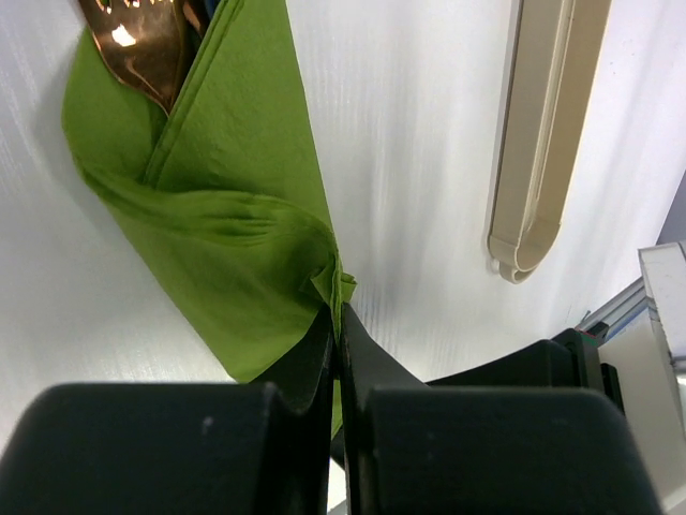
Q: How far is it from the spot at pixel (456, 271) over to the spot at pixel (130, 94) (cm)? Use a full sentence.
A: Measured in 3D, the distance from the spot at pixel (456, 271) to the spot at pixel (130, 94) is 19.6 cm.
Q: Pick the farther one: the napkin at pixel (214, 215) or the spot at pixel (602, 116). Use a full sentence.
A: Between the napkin at pixel (214, 215) and the spot at pixel (602, 116), the object deeper in the scene is the spot at pixel (602, 116).
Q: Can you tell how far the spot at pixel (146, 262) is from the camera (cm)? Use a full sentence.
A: The distance from the camera to the spot at pixel (146, 262) is 13.2 cm.
